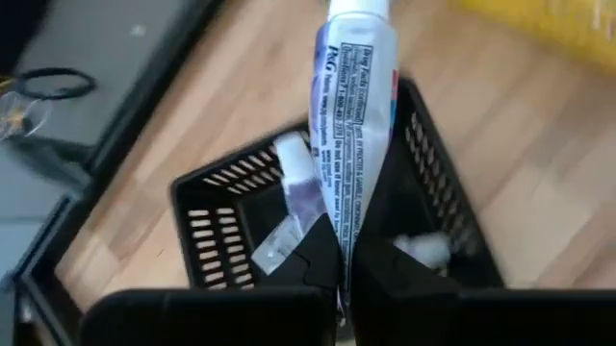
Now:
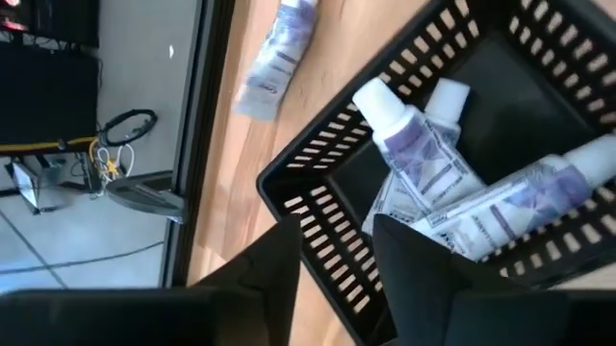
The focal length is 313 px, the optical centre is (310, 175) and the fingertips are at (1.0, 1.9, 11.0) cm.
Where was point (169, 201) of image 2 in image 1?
[74, 174]
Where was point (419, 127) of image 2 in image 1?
[316, 185]
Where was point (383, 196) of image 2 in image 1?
[277, 232]
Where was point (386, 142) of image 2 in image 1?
[290, 187]
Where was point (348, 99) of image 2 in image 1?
[270, 141]
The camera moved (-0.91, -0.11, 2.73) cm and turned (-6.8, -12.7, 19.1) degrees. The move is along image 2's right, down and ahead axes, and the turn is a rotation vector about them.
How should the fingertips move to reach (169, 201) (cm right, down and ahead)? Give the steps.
Same point in image 1: (74, 174)
Lens distortion: small
Without the rotation = (74, 174) rotated by (6.8, 12.7, -19.1) degrees = (173, 197)
Disparity in x = 173 - 169 = 4 px, too small to triangulate
Estimated depth: about 27.9 cm
Right of the camera = (x - centre x) * depth / focal length = (169 - 310) * 27.9 / 313 = -12.6 cm
Down from the camera = (y - centre y) * depth / focal length = (201 - 175) * 27.9 / 313 = 2.3 cm
From the fingertips = (right, down, depth) - fingertips = (-12.6, 2.3, 27.9) - (1.0, 1.9, 11.0) = (-13.6, 0.4, 16.9) cm
Between the fingers? no
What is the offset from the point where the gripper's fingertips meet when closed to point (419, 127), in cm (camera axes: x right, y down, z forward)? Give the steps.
Same point in image 1: (316, 185)
Lens distortion: small
Without the rotation = (316, 185) rotated by (6.8, 12.7, -19.1) degrees = (383, 134)
Disparity in x = 383 - 419 = -36 px
Pixels from centre = 383 - 310 = 73 px
Depth = (focal length * move right - pixels from centre * move ahead) / disparity = (313 * (-0.91) - 73 * 2.73) / (-36) = (-284.83 - 199.29) / (-36) = -484.12 / (-36) = 13.4 cm
Right of the camera = (x - centre x) * depth / focal length = (419 - 310) * 13.4 / 313 = 4.7 cm
Down from the camera = (y - centre y) * depth / focal length = (127 - 175) * 13.4 / 313 = -2.1 cm
From the fingertips = (right, down, depth) - fingertips = (4.7, -2.1, 13.4) - (1.0, 1.9, 11.0) = (3.7, -4.0, 2.4) cm
Between the fingers? no
